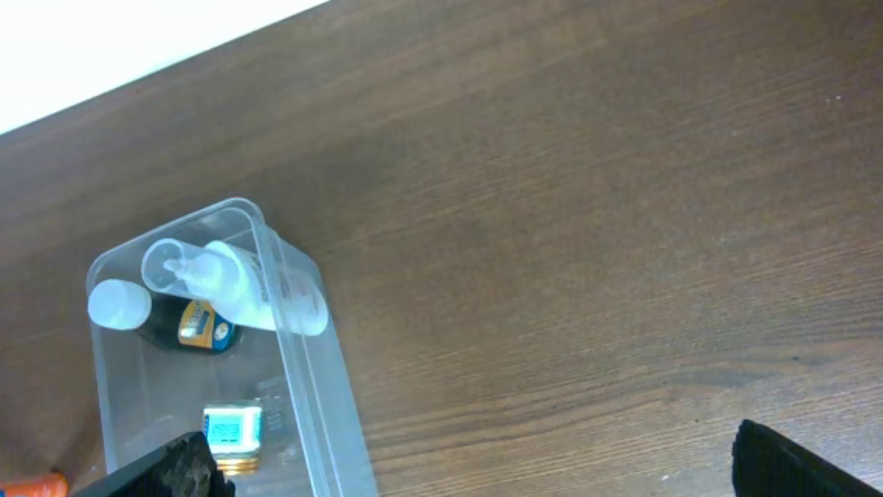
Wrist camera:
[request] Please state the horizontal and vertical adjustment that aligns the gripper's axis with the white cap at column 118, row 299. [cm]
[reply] left by 20.9 centimetres; down by 7.0 centimetres
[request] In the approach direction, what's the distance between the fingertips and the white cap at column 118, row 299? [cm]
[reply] around 20.2 centimetres
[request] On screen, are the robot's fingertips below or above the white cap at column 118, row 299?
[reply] below
